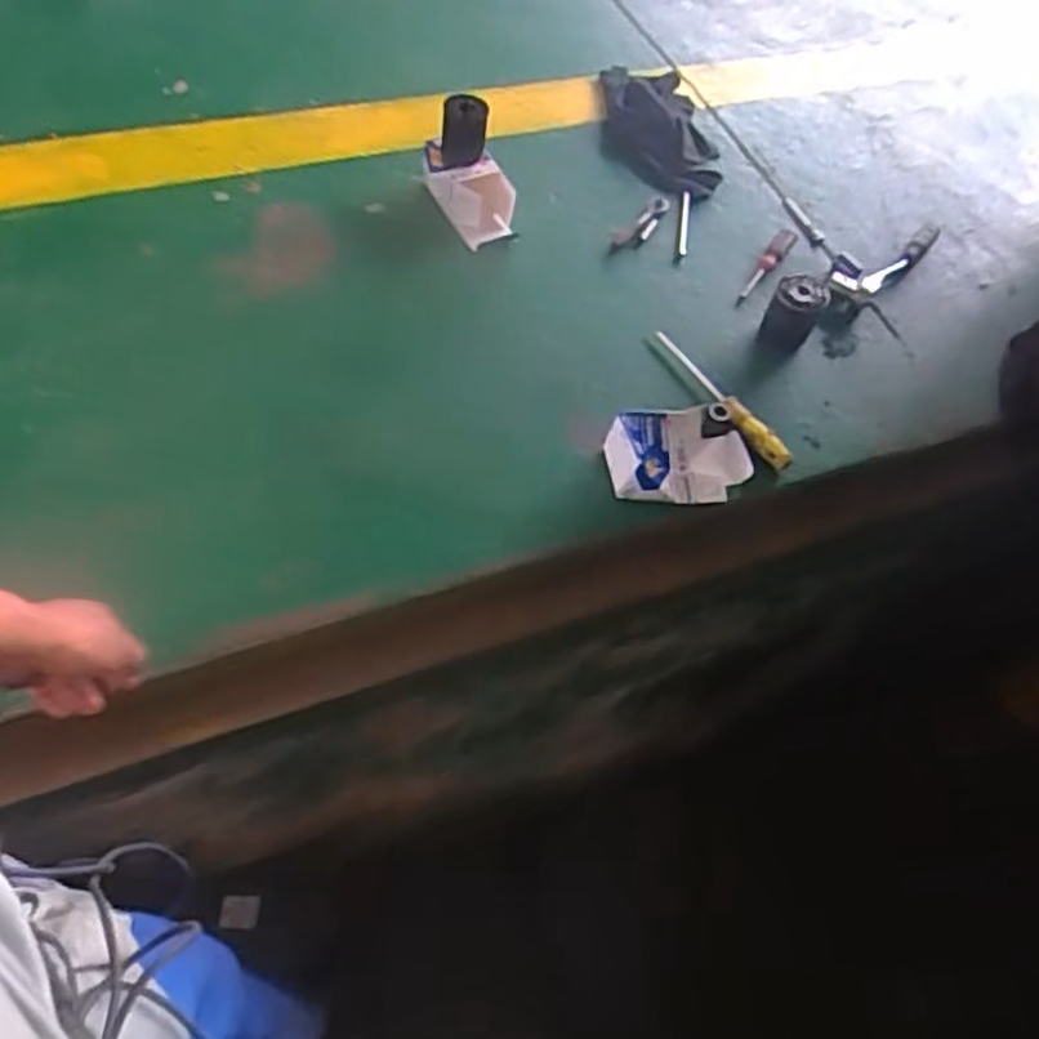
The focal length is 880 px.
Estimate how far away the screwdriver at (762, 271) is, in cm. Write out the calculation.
Edge pixels: (793, 230), (736, 306)
Physical size parallel to the image plane ~ 13.7 cm
Size in pixels = sqrt((793 - 736)**2 + (306 - 230)**2) = 95 px
Depth = focal length * physical size / size in pixels = 880 * 13.7 / 95 = 126.9 cm
